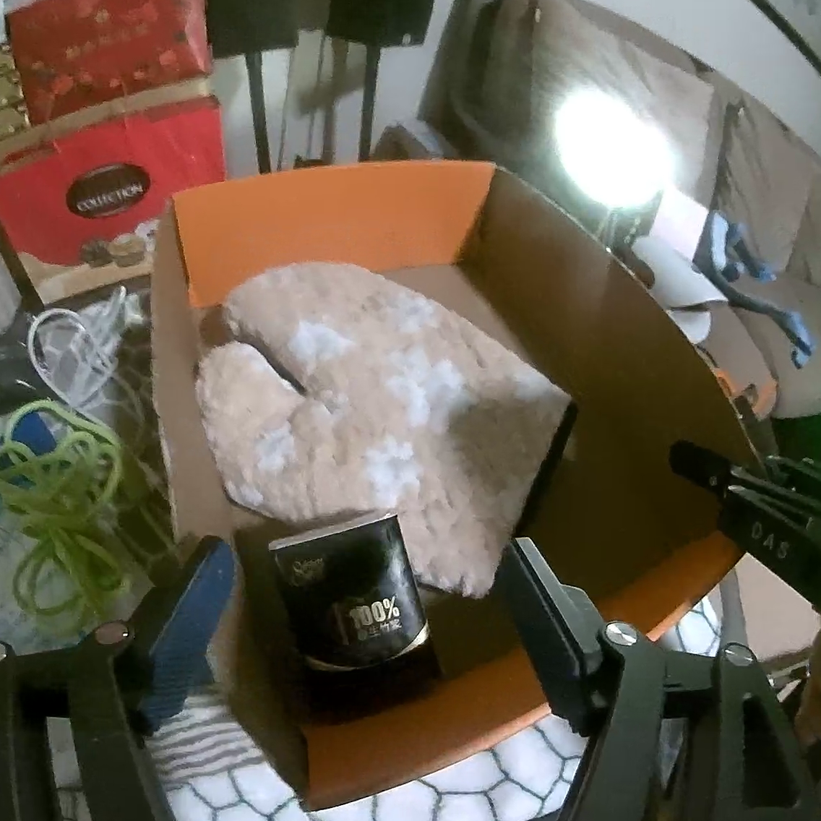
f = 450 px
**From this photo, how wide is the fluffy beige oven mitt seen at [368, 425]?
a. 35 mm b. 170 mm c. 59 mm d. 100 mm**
b. 170 mm

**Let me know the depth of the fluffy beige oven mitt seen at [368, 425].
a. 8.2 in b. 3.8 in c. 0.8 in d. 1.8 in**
a. 8.2 in

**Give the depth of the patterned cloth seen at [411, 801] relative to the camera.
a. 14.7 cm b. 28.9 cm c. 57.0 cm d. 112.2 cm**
a. 14.7 cm

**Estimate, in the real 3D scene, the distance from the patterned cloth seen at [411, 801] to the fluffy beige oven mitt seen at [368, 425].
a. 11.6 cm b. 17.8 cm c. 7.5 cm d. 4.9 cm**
b. 17.8 cm

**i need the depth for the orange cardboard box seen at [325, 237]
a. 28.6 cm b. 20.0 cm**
a. 28.6 cm

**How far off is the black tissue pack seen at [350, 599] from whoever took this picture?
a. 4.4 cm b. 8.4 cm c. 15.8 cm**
c. 15.8 cm

